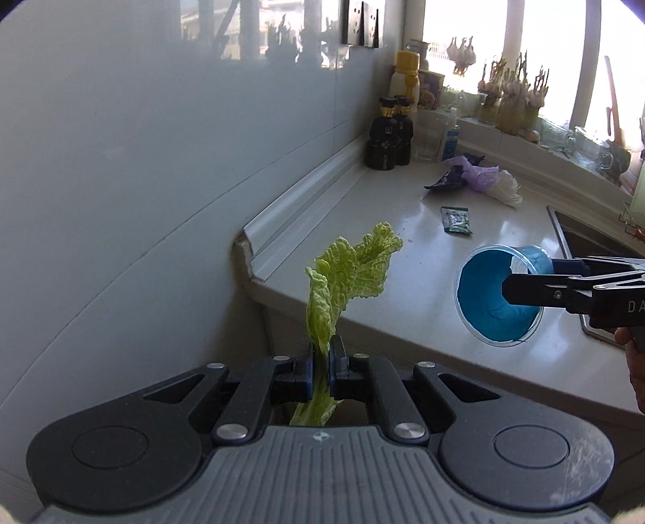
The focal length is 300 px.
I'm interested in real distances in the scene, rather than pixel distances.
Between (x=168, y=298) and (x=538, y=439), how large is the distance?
251 mm

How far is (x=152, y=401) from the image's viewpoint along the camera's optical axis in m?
0.063

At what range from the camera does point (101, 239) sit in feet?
0.490

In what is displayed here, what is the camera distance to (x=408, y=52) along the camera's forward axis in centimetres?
46.0

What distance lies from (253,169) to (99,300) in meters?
0.190

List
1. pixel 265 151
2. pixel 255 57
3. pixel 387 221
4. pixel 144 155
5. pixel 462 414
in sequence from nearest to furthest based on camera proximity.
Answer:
1. pixel 462 414
2. pixel 144 155
3. pixel 255 57
4. pixel 265 151
5. pixel 387 221

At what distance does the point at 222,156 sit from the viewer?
0.760 ft

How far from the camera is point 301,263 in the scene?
342 millimetres

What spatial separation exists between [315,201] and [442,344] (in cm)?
25.6

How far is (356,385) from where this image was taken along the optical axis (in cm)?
9.1

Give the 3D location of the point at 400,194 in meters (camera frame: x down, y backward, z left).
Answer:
(-0.130, -0.482, -0.135)

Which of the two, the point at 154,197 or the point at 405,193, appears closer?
the point at 154,197

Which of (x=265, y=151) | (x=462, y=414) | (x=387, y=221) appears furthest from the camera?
(x=387, y=221)

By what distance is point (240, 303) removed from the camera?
32.6cm

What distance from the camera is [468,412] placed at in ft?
0.199

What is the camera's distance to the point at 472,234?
15.86 inches

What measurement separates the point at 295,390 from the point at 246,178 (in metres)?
0.234

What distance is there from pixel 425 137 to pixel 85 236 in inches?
26.17

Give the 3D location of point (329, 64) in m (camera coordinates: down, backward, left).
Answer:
(-0.275, -0.327, -0.010)

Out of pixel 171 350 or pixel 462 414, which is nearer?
pixel 462 414

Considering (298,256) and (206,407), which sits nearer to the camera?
(206,407)

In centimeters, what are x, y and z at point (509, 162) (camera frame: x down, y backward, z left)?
(-25.4, -56.1, -44.1)

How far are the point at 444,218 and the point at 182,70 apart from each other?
0.401 meters
